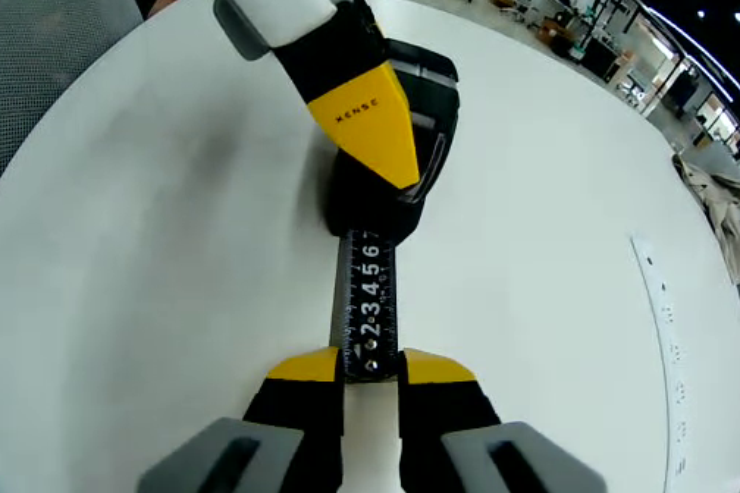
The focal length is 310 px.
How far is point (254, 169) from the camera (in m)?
0.172
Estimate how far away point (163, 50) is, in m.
0.227
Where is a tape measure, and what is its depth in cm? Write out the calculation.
Location: (370, 317)
Endpoints: (344, 305), (395, 305)
Span in pixels = 395 - 344 = 51 px
Real span: about 2.1 cm
Depth = focal length * real span / span in pixels = 310 * 2.1 / 51 = 12.8 cm
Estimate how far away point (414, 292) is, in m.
0.153
